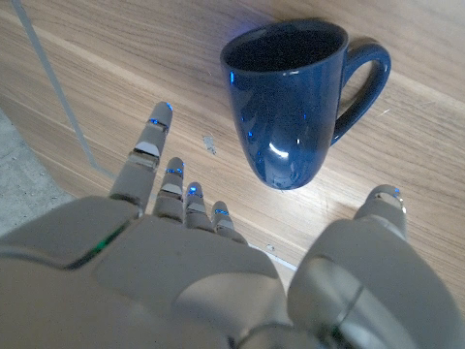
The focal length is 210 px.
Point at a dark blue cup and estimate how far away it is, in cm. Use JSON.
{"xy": [295, 87], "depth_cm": 12.3}
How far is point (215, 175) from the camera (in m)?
0.336
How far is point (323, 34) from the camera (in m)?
0.152
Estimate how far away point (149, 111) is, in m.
0.296
